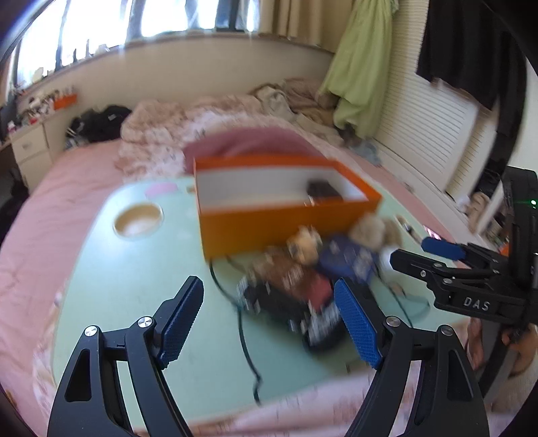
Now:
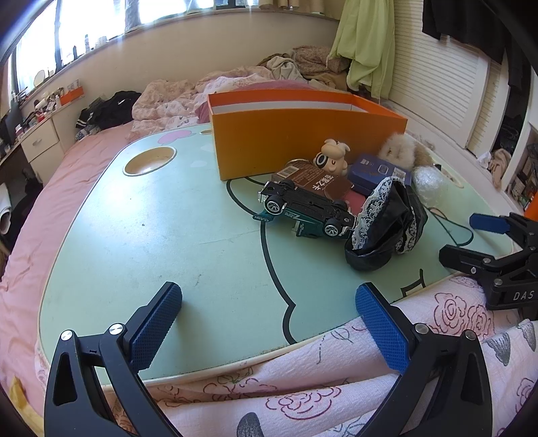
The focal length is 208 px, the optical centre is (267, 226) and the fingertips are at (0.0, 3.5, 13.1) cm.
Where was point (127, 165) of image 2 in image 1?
[116, 219]
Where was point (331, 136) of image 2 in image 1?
[305, 222]
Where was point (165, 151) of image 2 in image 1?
[152, 210]
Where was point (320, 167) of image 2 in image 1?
[293, 257]
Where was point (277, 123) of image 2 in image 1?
[259, 220]
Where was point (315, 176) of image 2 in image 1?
[287, 270]
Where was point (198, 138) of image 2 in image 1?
[183, 199]
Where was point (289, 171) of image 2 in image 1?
[265, 267]
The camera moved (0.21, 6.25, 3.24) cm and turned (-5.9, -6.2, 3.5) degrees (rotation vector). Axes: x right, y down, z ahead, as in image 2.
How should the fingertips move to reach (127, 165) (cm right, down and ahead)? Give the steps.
Match in image 1: (116, 219)
Lens distortion: too large to triangulate
Depth ~ 23.3 cm
Right of the camera ~ -19.6 cm
Down from the camera ~ -8.5 cm
From the fingertips = (right, down, depth) - fingertips = (-19.6, -8.5, 23.3) - (0.0, 3.5, 13.1) = (-19.6, -12.0, 10.2) cm
Between the fingers? no
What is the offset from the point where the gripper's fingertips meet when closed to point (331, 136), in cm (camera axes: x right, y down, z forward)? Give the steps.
Match in image 1: (305, 222)
Lens distortion: too large to triangulate
Depth ~ 18.8 cm
Right of the camera ~ 6.4 cm
Down from the camera ~ -9.0 cm
From the fingertips = (right, down, depth) - fingertips = (6.4, -9.0, 18.8) - (0.0, 3.5, 13.1) = (6.4, -12.5, 5.7) cm
Between the fingers? no
